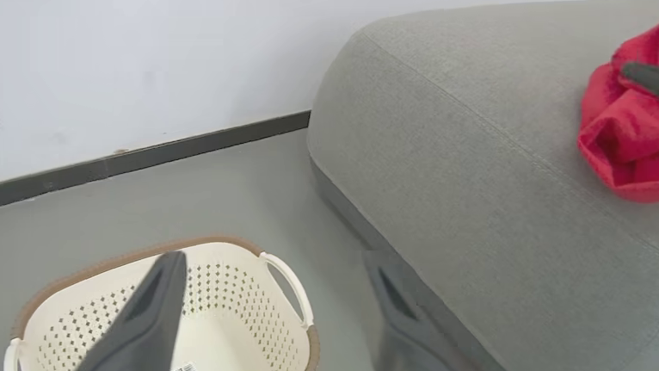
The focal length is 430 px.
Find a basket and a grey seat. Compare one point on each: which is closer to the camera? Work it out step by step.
Basket: at (246, 342), depth ≈ 59.4 cm
Grey seat: at (567, 277), depth ≈ 40.8 cm
Depths: 40.8 < 59.4
Closer to the camera: grey seat
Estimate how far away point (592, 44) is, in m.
0.56
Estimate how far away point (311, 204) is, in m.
0.83
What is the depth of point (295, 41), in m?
0.84
